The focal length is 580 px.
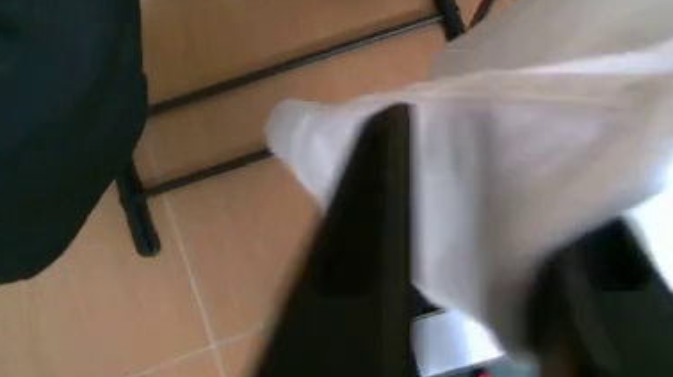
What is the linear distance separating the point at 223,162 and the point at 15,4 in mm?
879

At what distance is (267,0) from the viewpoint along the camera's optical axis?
1267 millimetres

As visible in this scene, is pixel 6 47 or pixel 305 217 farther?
pixel 305 217

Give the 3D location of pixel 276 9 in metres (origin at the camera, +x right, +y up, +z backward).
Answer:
(-0.126, 0.390, -1.265)

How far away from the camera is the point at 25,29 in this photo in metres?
0.393

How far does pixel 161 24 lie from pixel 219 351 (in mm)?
695

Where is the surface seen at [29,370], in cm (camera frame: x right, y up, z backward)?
(-59.7, -35.7, -125.7)

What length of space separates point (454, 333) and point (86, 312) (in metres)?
0.751

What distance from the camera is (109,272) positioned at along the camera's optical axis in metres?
1.256

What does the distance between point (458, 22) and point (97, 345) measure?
99.0cm

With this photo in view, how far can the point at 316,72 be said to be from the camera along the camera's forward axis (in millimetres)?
1250

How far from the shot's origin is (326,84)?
1247mm

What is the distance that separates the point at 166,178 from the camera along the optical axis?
1259 mm

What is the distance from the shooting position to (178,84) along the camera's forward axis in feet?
4.160

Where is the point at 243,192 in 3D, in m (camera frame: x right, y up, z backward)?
(-0.188, -0.006, -1.246)

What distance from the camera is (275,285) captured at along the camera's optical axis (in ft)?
4.042

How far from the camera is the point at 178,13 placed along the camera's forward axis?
4.194 ft

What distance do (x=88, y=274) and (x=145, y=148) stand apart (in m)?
0.277

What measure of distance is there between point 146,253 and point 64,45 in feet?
2.769

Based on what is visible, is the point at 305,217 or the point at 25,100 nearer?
the point at 25,100
